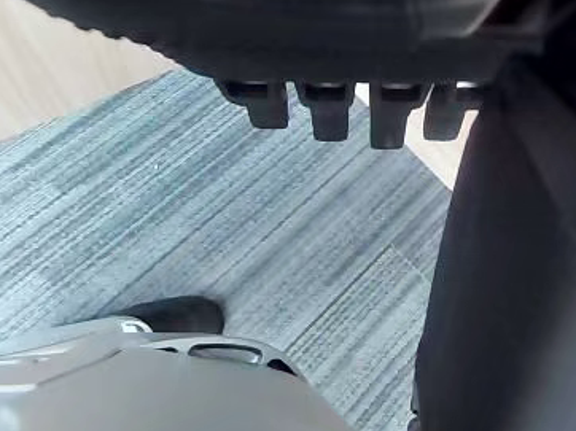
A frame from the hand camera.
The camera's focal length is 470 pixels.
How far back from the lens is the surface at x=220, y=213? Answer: 610 mm.
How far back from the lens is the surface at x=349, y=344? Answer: 588 mm.
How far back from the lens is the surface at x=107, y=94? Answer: 567 mm.
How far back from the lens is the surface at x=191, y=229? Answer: 605 mm.
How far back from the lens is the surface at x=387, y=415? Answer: 574 mm.
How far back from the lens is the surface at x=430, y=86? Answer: 99 mm.
